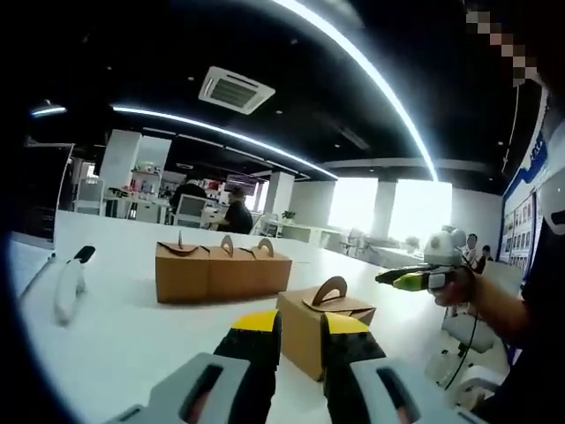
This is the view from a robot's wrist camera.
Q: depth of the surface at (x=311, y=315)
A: About 0.18 m.
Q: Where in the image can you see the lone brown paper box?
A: (x=311, y=325)
